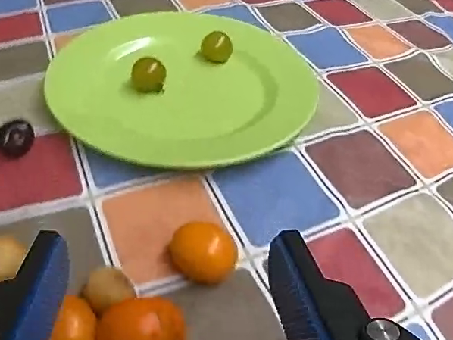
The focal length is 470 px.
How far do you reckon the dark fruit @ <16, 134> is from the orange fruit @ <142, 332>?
17.8 cm
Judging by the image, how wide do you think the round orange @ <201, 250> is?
3.7 cm
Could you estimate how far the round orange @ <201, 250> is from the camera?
23.5 cm
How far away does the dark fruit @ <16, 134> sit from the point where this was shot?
31.4 cm
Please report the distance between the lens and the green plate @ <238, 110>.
36.3 cm
